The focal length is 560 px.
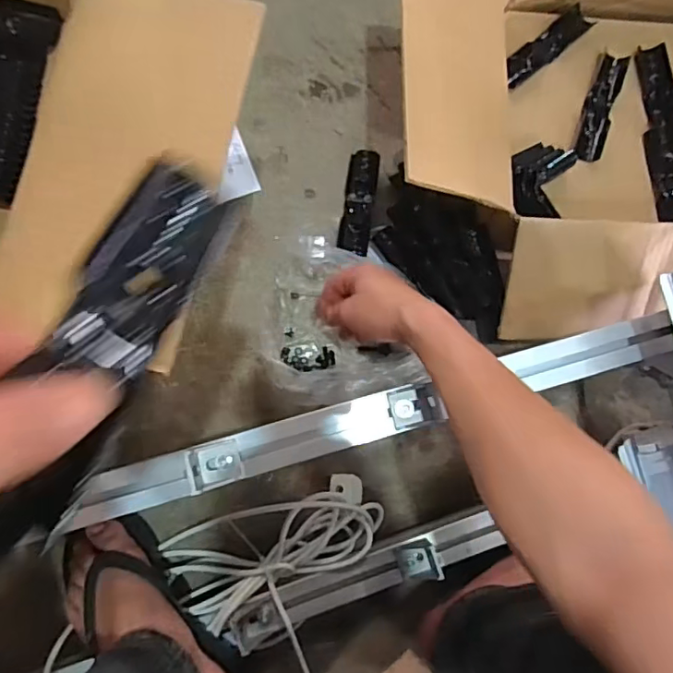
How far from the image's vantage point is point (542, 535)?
313 mm

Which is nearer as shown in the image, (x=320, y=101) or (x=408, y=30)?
(x=408, y=30)

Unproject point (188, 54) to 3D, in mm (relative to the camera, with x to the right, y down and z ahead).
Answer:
(-97, -186, 380)

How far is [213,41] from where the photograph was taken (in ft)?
1.247

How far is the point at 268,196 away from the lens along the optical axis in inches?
26.69

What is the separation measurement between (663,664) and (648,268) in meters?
0.442

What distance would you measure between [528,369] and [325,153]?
35.5cm

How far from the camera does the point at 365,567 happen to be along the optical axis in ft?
1.918

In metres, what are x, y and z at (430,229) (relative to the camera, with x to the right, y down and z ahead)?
(0.107, -0.121, 0.633)

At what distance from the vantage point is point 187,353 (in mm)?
647

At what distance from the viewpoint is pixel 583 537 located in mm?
292

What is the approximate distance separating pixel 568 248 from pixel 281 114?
37.6cm

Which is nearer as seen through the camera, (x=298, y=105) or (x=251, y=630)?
(x=251, y=630)

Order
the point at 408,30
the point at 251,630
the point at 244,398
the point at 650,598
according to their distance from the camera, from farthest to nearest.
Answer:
the point at 244,398, the point at 251,630, the point at 408,30, the point at 650,598

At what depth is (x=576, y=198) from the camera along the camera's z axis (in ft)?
2.023

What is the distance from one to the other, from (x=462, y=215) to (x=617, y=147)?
18.6 cm

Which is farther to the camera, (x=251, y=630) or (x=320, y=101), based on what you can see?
(x=320, y=101)

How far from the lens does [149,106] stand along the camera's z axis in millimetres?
376

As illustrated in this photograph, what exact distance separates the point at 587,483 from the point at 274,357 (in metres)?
0.359

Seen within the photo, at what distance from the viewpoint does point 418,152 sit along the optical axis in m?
0.488

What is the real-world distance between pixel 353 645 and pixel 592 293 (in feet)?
1.536

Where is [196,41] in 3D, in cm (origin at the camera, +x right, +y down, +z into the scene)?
(-9.2, -19.4, 38.0)

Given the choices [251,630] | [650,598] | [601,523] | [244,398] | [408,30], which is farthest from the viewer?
[244,398]
